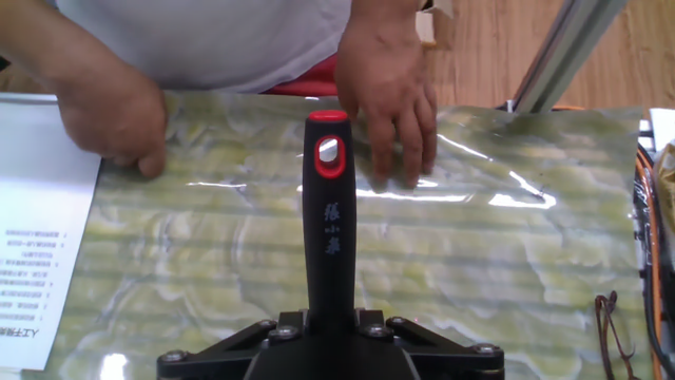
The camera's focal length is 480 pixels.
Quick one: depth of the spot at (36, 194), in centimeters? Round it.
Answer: 54 cm.
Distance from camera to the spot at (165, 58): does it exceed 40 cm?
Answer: Yes.
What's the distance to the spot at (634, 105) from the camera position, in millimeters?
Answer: 1516 mm.
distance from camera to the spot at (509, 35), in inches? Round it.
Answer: 67 in.
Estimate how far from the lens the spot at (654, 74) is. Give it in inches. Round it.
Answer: 61 in.
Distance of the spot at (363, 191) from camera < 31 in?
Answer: Yes.
